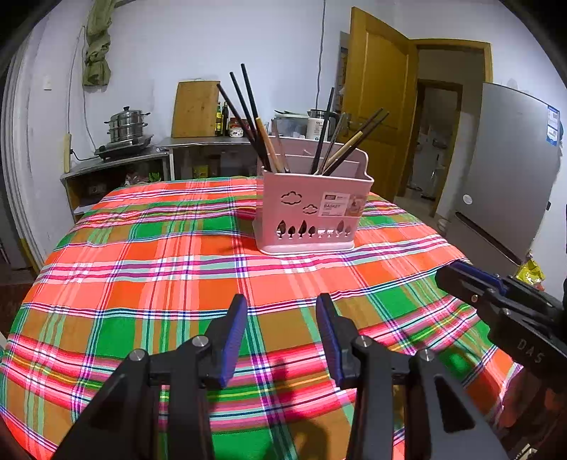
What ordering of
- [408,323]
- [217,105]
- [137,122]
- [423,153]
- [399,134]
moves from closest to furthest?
1. [408,323]
2. [137,122]
3. [217,105]
4. [399,134]
5. [423,153]

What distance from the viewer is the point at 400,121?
4.886ft

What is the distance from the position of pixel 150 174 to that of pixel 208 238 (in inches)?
41.96

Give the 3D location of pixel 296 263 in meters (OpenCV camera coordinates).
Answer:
(0.020, 0.026, 0.272)

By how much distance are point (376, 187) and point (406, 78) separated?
111.6 cm

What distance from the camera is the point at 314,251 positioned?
0.984 ft

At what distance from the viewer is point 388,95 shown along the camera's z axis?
131.1cm

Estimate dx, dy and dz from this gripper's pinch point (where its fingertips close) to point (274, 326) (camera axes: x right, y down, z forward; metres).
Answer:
(-0.005, 0.042, 0.061)

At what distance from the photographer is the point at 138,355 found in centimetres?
6.2

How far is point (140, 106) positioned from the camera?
1.092 meters

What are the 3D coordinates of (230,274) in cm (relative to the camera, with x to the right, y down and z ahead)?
(-5.7, 3.6, 24.2)

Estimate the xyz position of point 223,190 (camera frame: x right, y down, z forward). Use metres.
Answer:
(-0.130, -0.121, 0.484)

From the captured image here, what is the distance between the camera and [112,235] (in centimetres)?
27.1

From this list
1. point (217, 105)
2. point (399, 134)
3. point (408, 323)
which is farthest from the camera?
point (399, 134)

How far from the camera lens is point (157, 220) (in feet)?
1.040

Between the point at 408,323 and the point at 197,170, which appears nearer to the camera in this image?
the point at 408,323

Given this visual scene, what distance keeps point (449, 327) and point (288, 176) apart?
263 mm

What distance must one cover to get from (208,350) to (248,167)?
62.92 inches

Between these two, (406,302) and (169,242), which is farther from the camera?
(169,242)

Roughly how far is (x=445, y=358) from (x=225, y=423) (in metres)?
0.214

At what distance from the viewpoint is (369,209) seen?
0.443m

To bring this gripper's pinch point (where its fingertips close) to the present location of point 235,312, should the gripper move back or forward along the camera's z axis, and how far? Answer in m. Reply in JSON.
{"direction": "back", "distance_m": 0.030}

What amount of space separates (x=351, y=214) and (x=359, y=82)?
1.532 metres

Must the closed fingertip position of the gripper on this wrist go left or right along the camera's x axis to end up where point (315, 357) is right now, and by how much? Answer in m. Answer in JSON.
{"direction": "right", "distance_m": 0.030}

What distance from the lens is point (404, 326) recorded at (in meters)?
0.195

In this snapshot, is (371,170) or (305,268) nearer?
(305,268)

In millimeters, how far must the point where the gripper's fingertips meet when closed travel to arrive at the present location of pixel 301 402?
87
